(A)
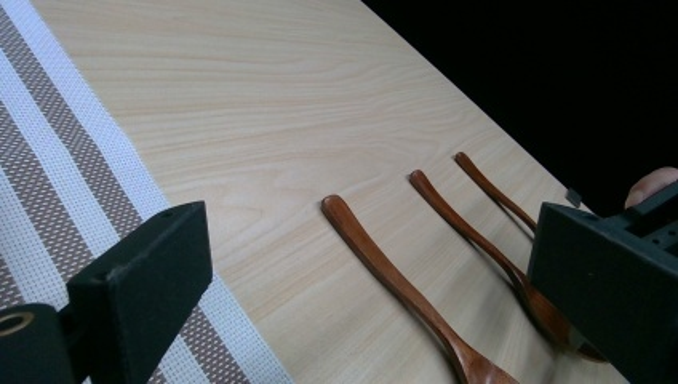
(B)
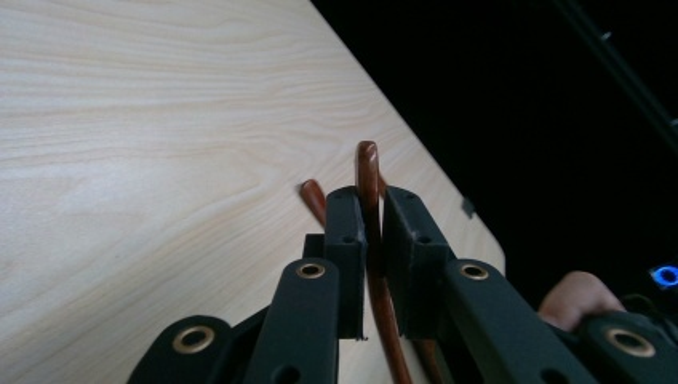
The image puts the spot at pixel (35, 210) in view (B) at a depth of 112 mm.
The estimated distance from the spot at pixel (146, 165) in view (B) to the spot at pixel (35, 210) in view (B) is 45 mm.
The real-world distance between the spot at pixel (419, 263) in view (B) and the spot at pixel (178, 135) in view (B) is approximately 148 mm.
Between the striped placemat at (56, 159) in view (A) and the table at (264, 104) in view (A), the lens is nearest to the striped placemat.
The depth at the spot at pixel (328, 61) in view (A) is 365 mm.
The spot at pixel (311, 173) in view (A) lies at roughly 230 mm from the camera.
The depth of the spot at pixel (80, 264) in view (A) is 128 mm.
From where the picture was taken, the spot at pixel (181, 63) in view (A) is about 239 mm away.
